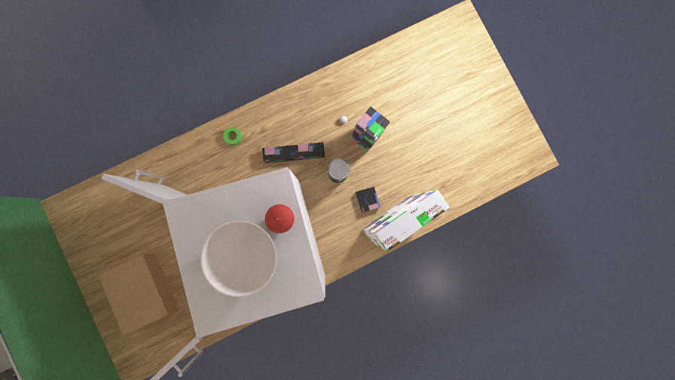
### How far does the camera sit from the can at (338, 170)?
[1] 230 cm
[2] 107 cm
[2]

### What is the distance between the camera and the box at (138, 292)?
[1] 446 cm
[2] 107 cm
[3] 52 cm
[4] 218 cm
[2]

### For the log: distance between the can at (338, 170) and the point at (241, 182)?
[1] 32 cm
[2] 68 cm
[1]

